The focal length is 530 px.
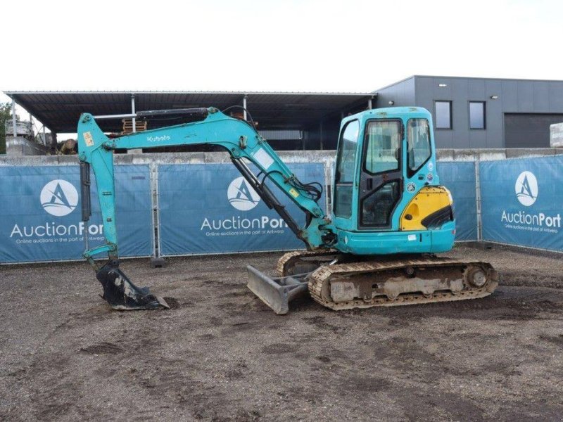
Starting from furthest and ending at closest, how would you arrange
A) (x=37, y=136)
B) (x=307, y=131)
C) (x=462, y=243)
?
(x=307, y=131), (x=37, y=136), (x=462, y=243)

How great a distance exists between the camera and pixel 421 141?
7.59 metres

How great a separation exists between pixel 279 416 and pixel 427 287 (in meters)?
4.13

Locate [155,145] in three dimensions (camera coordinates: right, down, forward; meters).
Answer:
(-1.80, -0.94, 7.62)

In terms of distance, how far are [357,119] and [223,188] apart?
542 centimetres

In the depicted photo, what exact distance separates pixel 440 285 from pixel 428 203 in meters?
1.20

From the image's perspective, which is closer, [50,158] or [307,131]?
[50,158]

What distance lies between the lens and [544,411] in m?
4.12

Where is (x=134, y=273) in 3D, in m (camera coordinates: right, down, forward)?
(-3.01, 1.29, 10.89)

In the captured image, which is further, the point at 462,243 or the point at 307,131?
the point at 307,131

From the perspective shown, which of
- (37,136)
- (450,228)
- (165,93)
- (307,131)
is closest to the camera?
(450,228)

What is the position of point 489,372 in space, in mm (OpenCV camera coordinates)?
(1943, 1509, 4957)

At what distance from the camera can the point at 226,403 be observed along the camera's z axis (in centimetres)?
439

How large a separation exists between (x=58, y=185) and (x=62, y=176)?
224 mm

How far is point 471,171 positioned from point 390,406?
34.8 ft

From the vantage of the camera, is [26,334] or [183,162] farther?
[183,162]

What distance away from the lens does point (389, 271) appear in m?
7.57

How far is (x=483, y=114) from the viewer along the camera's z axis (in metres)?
25.1

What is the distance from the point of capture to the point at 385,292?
24.5ft

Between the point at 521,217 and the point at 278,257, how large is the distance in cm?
571

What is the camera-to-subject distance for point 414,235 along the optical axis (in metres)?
7.63

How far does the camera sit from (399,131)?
7.53 meters

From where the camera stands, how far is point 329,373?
5035mm
